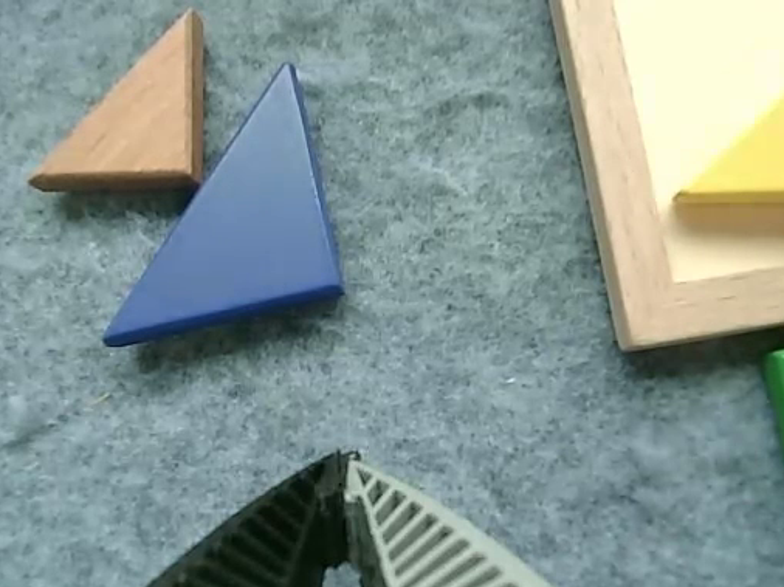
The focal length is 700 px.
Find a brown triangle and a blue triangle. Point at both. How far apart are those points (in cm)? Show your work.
Brown triangle: at (138, 123), depth ≈ 13.7 cm
Blue triangle: at (247, 225), depth ≈ 13.4 cm
Difference in the image plane ≈ 3.0 cm
Depth difference = 13.7 - 13.4 = 0.3 cm
Straight-line distance = √(difference in the image plane² + depth difference²) = √(3.0² + 0.3²) = 3.0 cm
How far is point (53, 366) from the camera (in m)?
0.145
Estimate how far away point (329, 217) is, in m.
0.142
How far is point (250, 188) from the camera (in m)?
0.135
